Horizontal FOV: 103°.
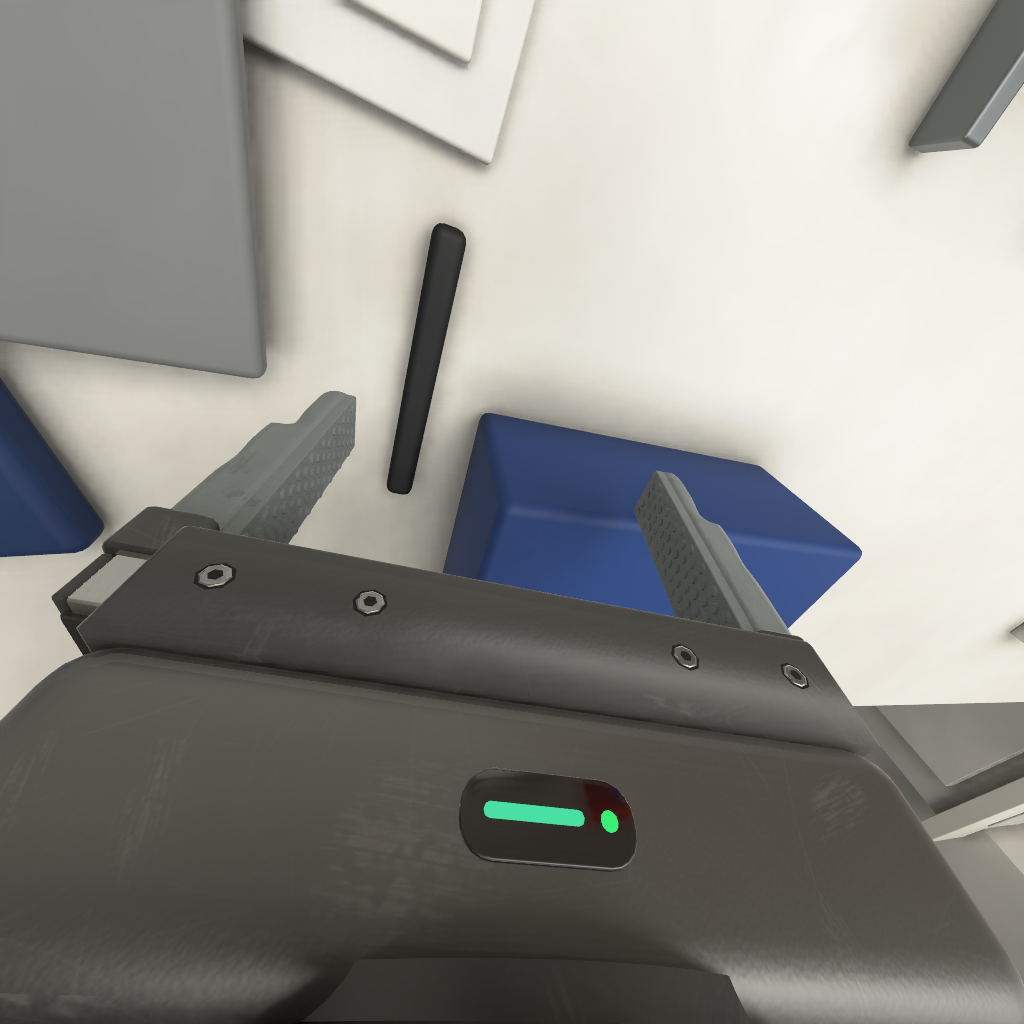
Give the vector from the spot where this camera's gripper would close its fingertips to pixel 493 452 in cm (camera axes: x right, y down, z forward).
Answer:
(-0.8, -1.0, 5.6)

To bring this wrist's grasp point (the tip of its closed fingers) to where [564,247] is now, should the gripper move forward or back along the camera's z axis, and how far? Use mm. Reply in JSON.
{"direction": "forward", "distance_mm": 51}

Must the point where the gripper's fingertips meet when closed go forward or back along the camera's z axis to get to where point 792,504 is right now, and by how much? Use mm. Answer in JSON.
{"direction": "forward", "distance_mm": 106}

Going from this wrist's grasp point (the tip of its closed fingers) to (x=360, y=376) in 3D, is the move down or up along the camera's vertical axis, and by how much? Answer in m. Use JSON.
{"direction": "up", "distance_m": 0.055}

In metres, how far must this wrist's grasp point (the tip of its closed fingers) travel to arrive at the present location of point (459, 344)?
0.105

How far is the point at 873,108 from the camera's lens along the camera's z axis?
188mm

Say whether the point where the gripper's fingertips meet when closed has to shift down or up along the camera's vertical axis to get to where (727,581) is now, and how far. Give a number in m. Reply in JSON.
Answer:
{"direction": "down", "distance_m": 0.039}

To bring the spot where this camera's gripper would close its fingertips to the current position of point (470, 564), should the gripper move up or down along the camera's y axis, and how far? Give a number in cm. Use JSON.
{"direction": "down", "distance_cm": 4.8}

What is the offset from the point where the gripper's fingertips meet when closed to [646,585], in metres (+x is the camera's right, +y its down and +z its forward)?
(0.074, 0.060, 0.065)

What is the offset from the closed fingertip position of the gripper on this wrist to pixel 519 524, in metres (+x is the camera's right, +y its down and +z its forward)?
(0.005, 0.026, 0.025)

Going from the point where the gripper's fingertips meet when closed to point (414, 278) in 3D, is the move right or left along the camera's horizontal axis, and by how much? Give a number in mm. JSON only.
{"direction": "left", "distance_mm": 47}

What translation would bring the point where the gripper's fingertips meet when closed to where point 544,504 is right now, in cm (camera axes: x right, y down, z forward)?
(1.6, 1.7, 2.7)

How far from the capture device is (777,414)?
11.16 inches

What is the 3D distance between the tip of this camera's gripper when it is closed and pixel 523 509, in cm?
3.0

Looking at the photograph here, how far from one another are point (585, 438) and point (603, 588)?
0.095 meters

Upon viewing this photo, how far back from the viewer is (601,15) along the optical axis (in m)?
0.157

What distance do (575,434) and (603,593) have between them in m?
0.100

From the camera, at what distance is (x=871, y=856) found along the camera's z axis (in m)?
0.048

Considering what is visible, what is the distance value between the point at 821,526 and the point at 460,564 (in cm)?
21.8

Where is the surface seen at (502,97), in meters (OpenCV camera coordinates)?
(-0.004, -0.165, 0.161)
